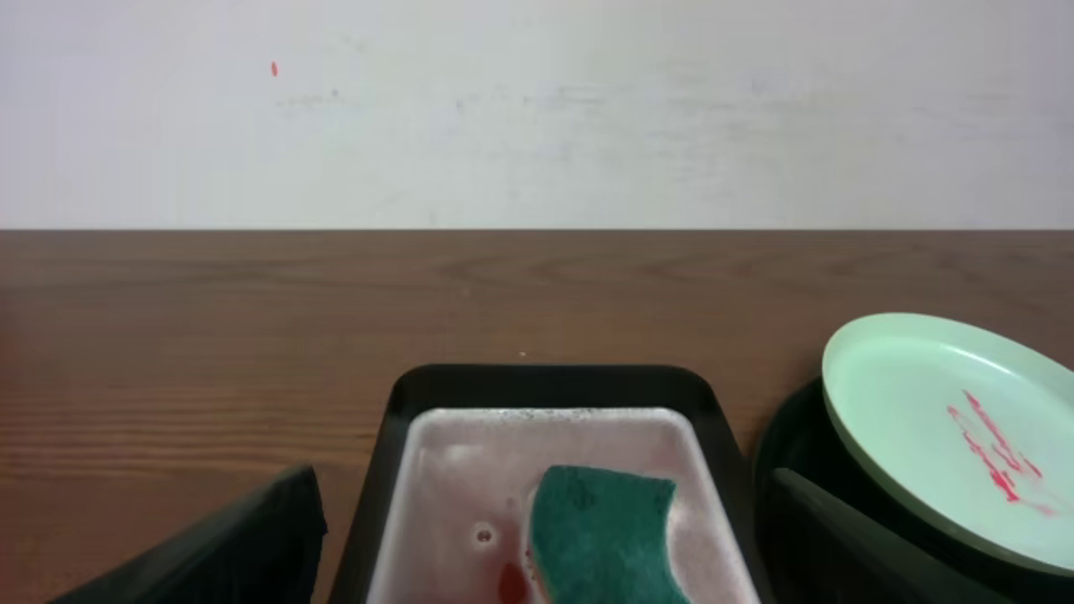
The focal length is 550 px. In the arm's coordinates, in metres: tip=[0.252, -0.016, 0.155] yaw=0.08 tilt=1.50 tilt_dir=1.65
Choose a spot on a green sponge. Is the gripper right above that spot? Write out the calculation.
Green sponge: pixel (598, 520)
Where the gripper would land: below the image
Error right in the image ≈ 0.032 m
Error up in the image ≈ 0.099 m
Image right, in the arm's axes = (cos(yaw), sin(yaw)) = (cos(0.08), sin(0.08)) = (0.997, 0.080)
Image up, in the arm's axes = (-sin(yaw), cos(yaw)) = (-0.080, 0.997)
Move = error right · image right + error up · image up = 0.032 · (0.997, 0.080) + 0.099 · (-0.080, 0.997) = (0.024, 0.101) m
Target = tip + move = (0.252, -0.016) + (0.024, 0.101) = (0.276, 0.085) m
Length of the move = √(0.024² + 0.101²) = 0.104 m
Lined up (within 0.02 m)? 0.104 ≥ 0.02, so no
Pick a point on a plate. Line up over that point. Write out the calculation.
Plate: pixel (948, 401)
Where the gripper would land: below the image
Error right in the image ≈ 0.266 m
Error up in the image ≈ 0.200 m
Image right, in the arm's axes = (cos(yaw), sin(yaw)) = (cos(0.08), sin(0.08)) = (0.997, 0.080)
Image up, in the arm's axes = (-sin(yaw), cos(yaw)) = (-0.080, 0.997)
Move = error right · image right + error up · image up = 0.266 · (0.997, 0.080) + 0.200 · (-0.080, 0.997) = (0.249, 0.221) m
Target = tip + move = (0.252, -0.016) + (0.249, 0.221) = (0.501, 0.205) m
Length of the move = √(0.249² + 0.221²) = 0.333 m
Lined up before moving (within 0.02 m)? 0.333 ≥ 0.02, so no
